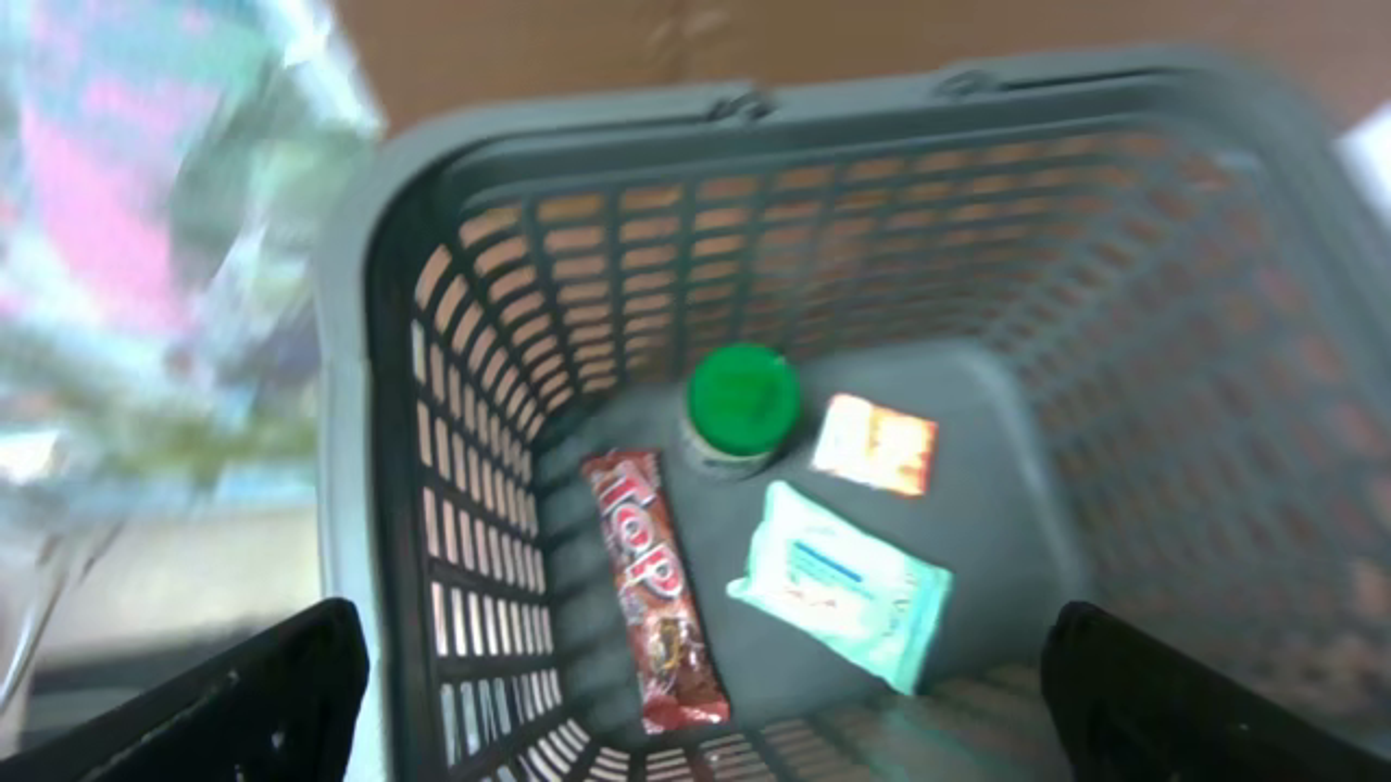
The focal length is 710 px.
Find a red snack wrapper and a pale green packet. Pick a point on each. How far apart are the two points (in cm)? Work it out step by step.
Red snack wrapper: at (683, 696), depth ≈ 42.3 cm
Pale green packet: at (833, 578), depth ≈ 44.5 cm
Offset across the image ≈ 11.4 cm
Depth offset = 44.5 - 42.3 = 2.2 cm
Distance = sqrt(offset across the image^2 + depth offset^2) = sqrt(11.4^2 + 2.2^2) = 11.6 cm
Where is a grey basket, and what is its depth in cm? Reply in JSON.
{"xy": [1046, 246], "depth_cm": 42.6}
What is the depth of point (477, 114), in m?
0.280
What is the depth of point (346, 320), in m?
0.234
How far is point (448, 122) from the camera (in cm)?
27.7
